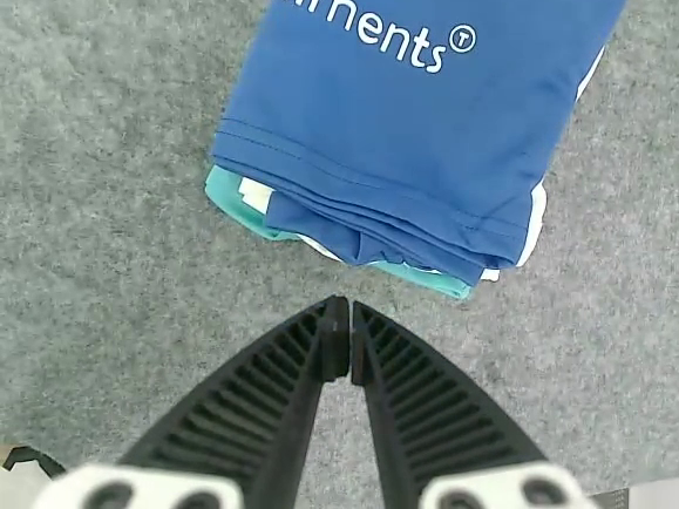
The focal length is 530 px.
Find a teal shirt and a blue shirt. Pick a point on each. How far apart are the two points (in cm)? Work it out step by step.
Teal shirt: pixel (236, 198), depth: about 25.2 cm
Blue shirt: pixel (421, 87), depth: about 24.6 cm
Difference across the image: about 10.2 cm
Depth difference = 25.2 - 24.6 = 0.6 cm
Straight-line distance = sqrt(difference across the image^2 + depth difference^2) = sqrt(10.2^2 + 0.6^2) = 10.2 cm
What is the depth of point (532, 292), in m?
0.347
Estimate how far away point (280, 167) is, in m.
0.224
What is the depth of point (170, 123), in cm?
26.0
